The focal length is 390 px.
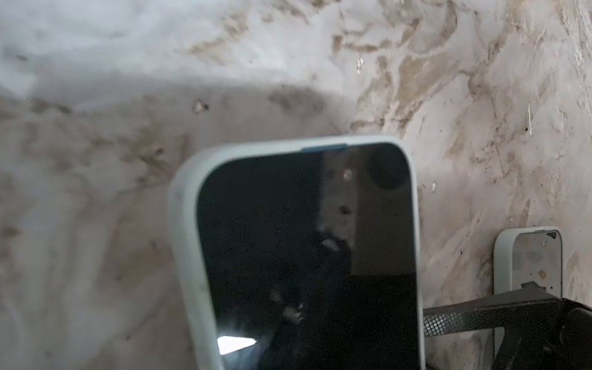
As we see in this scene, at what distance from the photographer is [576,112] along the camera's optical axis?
275 mm

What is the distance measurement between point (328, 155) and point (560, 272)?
0.694 feet

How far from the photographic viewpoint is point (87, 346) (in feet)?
0.321

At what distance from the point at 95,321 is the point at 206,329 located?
0.093 feet

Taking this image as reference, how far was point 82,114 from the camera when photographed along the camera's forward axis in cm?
10.4

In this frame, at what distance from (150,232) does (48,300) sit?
0.078 feet

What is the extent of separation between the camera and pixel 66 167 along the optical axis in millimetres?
101

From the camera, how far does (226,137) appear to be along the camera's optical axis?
0.121 meters

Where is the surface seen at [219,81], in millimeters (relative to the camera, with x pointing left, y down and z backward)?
(19, -26, -122)

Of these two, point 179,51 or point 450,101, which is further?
point 450,101

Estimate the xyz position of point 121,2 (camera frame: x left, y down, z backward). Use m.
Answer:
(0.038, -0.038, -0.112)

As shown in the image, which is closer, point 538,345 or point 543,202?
point 538,345

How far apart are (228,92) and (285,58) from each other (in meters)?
0.023

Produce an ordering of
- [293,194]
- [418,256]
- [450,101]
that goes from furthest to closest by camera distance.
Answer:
[450,101]
[418,256]
[293,194]

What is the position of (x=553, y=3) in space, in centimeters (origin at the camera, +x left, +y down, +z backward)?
(-18.0, -12.0, -26.0)

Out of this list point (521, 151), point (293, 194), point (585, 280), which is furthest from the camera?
point (585, 280)

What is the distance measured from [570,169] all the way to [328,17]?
23.3cm

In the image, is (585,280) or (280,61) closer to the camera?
(280,61)

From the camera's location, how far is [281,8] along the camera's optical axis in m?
0.136

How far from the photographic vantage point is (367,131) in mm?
151

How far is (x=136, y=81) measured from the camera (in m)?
0.111

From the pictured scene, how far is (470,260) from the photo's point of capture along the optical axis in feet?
0.601

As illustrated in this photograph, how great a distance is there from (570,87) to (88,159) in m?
0.311
